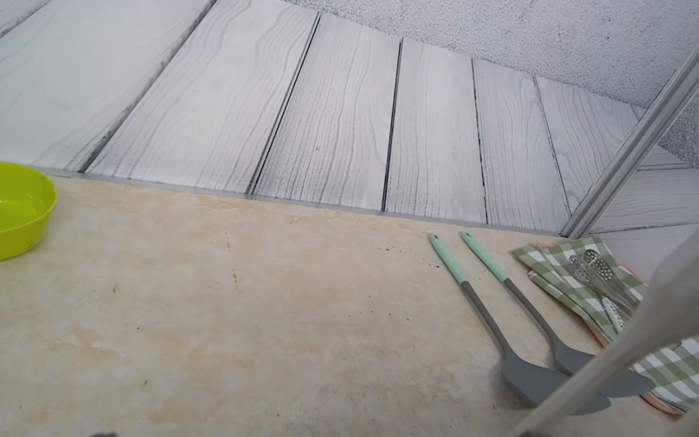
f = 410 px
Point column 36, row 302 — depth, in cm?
Around 34.0 cm.
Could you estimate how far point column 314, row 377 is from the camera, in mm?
Close to 395 mm.
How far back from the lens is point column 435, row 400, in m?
Estimated at 0.430 m.
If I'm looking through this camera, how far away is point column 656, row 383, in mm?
It's about 579 mm away.
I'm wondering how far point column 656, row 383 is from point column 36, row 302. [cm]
That's roughly 72.4 cm.
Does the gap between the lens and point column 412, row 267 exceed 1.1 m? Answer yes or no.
no
